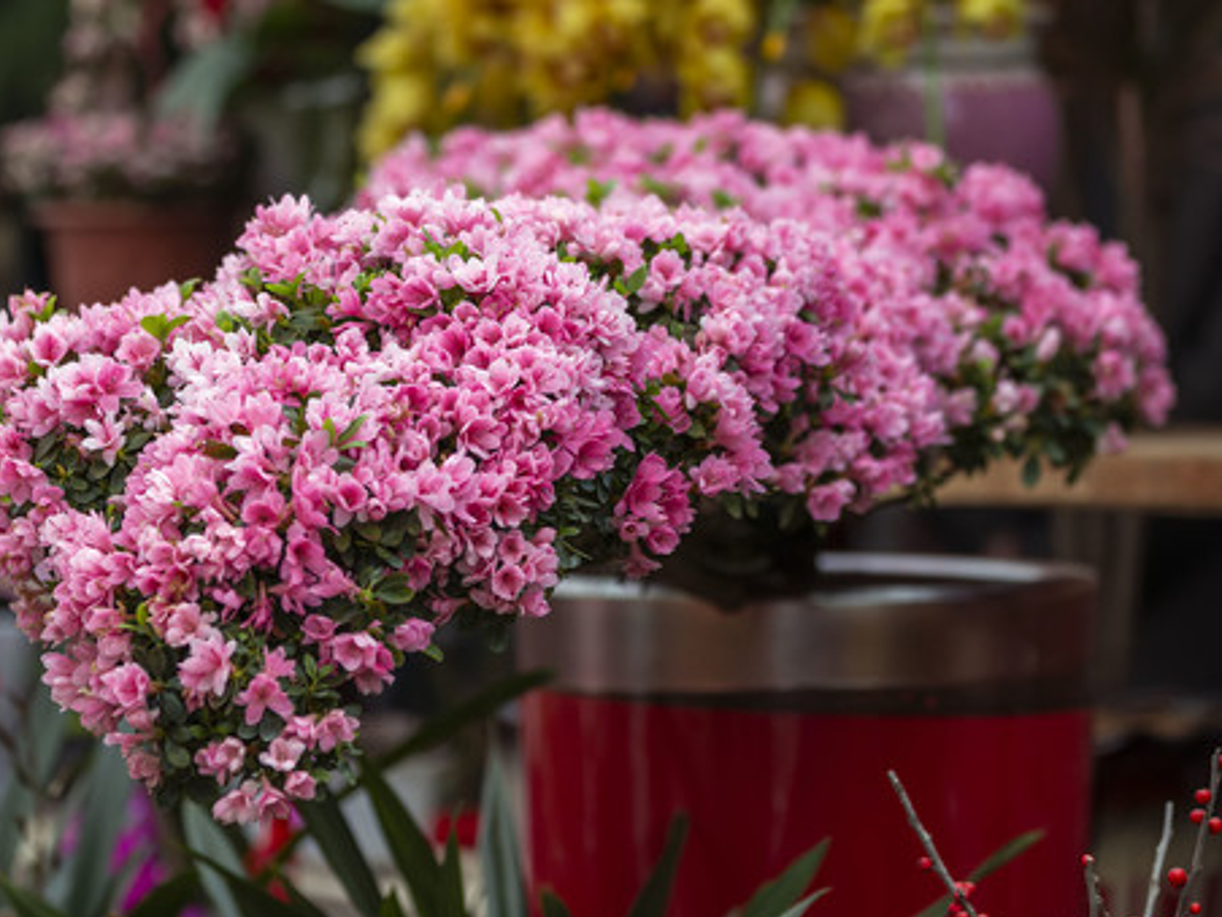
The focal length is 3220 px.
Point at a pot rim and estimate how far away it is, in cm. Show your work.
Position in the image: (836, 639)
Edges: (517, 645), (1090, 628)
Apparent size = √((1090 − 517)² + (645 − 628)²) = 573 px
Real size ≈ 31.0 cm
Distance from the camera = focal length × real size / apparent size = 3220 × 31.0 / 573 = 174.2 cm
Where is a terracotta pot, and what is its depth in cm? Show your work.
Position in the image: (128, 244)
Edges: (44, 250), (231, 236)
Apparent size = √((231 − 44)² + (250 − 236)²) = 188 px
Real size ≈ 17.1 cm
Distance from the camera = focal length × real size / apparent size = 3220 × 17.1 / 188 = 292.9 cm
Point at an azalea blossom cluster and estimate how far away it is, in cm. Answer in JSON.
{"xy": [404, 453], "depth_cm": 134.2}
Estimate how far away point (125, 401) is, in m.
1.407
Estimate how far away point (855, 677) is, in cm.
172.0
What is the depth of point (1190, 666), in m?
2.724
